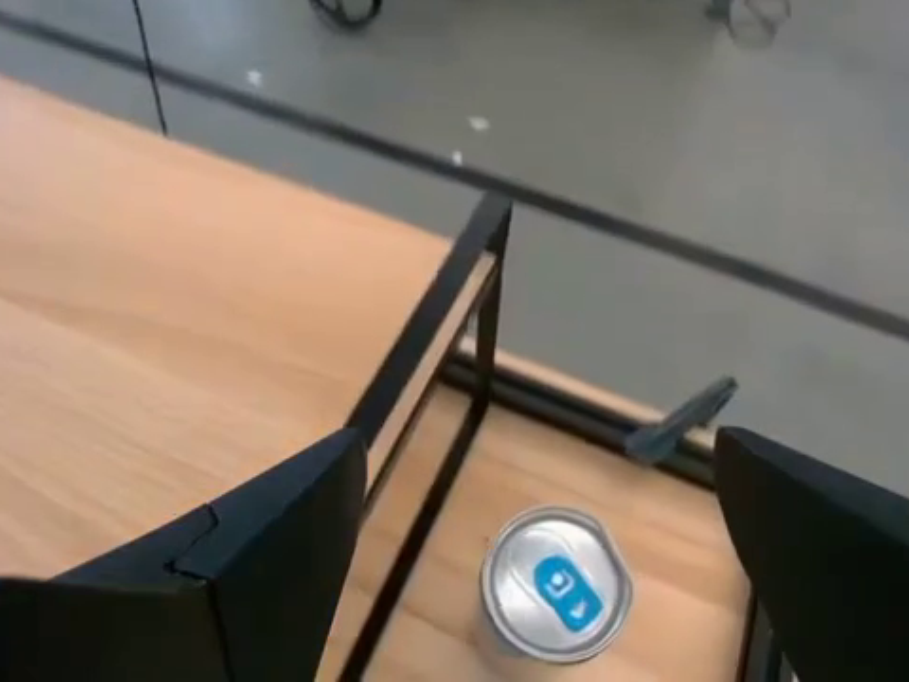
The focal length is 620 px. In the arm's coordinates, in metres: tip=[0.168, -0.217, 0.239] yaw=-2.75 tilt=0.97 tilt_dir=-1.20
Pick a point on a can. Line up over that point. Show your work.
Can: pixel (555, 571)
Going straight down, the gripper lands at: (509, 607)
Error right in the picture: about 0.017 m
Error up in the picture: about 0.012 m
Picture right, in the arm's axes = (cos(yaw), sin(yaw)) = (cos(-2.75), sin(-2.75)) = (-0.924, -0.382)
Picture up, in the arm's axes = (-sin(yaw), cos(yaw)) = (0.382, -0.924)
Move = error right * picture right + error up * picture up = 0.017 * (-0.924, -0.382) + 0.012 * (0.382, -0.924) = (-0.011, -0.018) m
Target = tip + move = (0.168, -0.217) + (-0.011, -0.018) = (0.157, -0.235) m
Distance to move = sqrt((-0.011)^2 + (-0.018)^2) = 0.021 m
Lined up before the move (within 0.02 m)? 0.021 >= 0.02, so no
